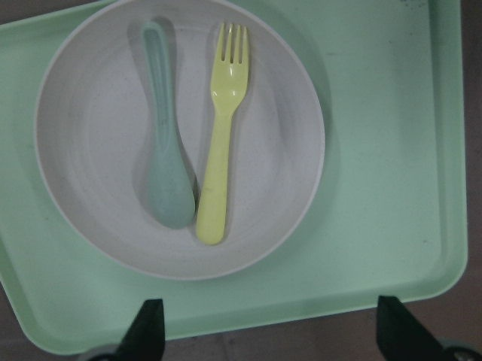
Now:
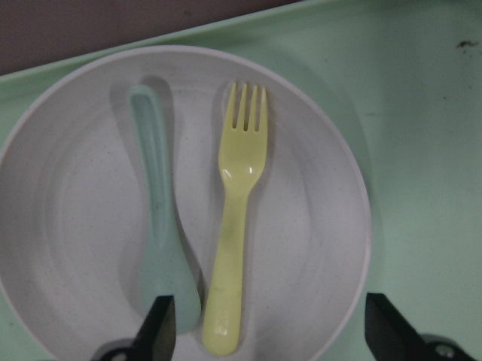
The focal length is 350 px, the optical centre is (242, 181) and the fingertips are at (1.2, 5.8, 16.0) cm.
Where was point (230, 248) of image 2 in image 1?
[218, 156]
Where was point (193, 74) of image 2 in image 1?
[192, 15]
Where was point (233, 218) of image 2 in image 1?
[221, 133]
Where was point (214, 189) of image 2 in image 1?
[206, 110]
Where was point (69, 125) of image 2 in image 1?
[96, 55]
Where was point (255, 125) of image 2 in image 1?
[239, 59]
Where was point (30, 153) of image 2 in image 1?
[66, 75]
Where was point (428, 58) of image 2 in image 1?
[378, 9]
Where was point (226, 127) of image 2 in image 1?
[216, 60]
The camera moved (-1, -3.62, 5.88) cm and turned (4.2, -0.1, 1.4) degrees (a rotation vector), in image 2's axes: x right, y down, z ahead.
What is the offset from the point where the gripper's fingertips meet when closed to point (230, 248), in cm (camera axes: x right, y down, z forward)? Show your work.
Same point in image 1: (218, 156)
Lens distortion: small
With the camera's turn undone = (218, 156) rotated by (-4.2, 0.1, -1.4) degrees = (218, 182)
Shift in y = 182 - 248 = -66 px
Pixels from centre = 182 - 181 = 1 px
Depth = (focal length * move down - pixels from centre * move ahead) / shift = (350 * (-3.62) - 1 * 5.88) / (-66) = (-1267 - 5.88) / (-66) = -1272.88 / (-66) = 19.3 cm
Right of the camera = (x - centre x) * depth / focal length = (230 - 242) * 19.3 / 350 = -0.7 cm
Down from the camera = (y - centre y) * depth / focal length = (248 - 181) * 19.3 / 350 = 3.7 cm
From the fingertips = (right, down, depth) - fingertips = (-0.7, 3.7, 19.3) - (1.2, 5.8, 16.0) = (-1.9, -2.1, 3.3) cm
Between the fingers? no
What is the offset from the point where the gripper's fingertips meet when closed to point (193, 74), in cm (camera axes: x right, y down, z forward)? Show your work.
Same point in image 1: (192, 15)
Lens distortion: small
With the camera's turn undone = (192, 15) rotated by (-4.2, 0.1, -1.4) degrees = (191, 47)
Shift in y = 47 - 74 = -27 px
Pixels from centre = 47 - 181 = -134 px
Depth = (focal length * move down - pixels from centre * move ahead) / shift = (350 * (-3.62) - (-134) * 5.88) / (-27) = (-1267 - (-787.92)) / (-27) = -479.08 / (-27) = 17.7 cm
Right of the camera = (x - centre x) * depth / focal length = (193 - 242) * 17.7 / 350 = -2.5 cm
Down from the camera = (y - centre y) * depth / focal length = (74 - 181) * 17.7 / 350 = -5.4 cm
From the fingertips = (right, down, depth) - fingertips = (-2.5, -5.4, 17.7) - (1.2, 5.8, 16.0) = (-3.7, -11.2, 1.7) cm
Between the fingers? no
